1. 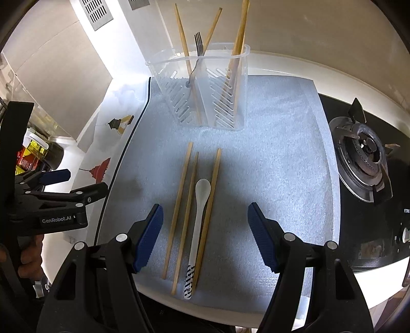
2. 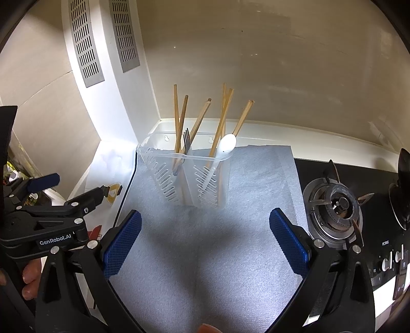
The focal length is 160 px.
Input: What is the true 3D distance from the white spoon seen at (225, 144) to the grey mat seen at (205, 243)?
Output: About 18.7 centimetres
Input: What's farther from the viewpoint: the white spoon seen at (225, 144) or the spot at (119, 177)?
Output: The spot at (119, 177)
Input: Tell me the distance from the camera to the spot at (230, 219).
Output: About 30.1 centimetres
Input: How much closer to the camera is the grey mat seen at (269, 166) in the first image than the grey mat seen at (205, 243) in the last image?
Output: 3.7 centimetres
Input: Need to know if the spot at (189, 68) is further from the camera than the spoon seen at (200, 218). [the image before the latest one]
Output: No
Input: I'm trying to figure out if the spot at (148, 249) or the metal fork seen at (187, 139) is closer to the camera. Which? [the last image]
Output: The metal fork seen at (187, 139)
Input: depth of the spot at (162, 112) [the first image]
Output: About 34.9 centimetres
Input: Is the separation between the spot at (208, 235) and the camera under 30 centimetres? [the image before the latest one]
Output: Yes
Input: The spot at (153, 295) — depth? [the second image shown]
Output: About 20.1 centimetres
